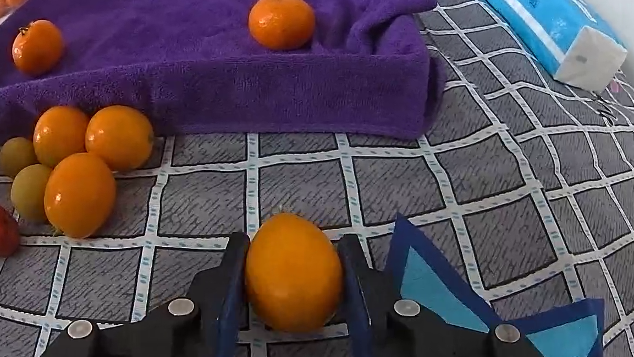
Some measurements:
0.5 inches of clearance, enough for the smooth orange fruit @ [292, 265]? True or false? False
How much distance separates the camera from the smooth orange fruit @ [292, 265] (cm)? 9.8 centimeters.
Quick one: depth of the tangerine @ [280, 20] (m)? Depth: 0.189 meters.
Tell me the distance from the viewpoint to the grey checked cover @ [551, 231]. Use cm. That's 11.2 centimeters.
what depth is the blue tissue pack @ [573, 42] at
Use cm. 16.8 centimeters, roughly.
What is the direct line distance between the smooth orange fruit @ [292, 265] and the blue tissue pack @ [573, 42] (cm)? The distance is about 23.9 centimeters.
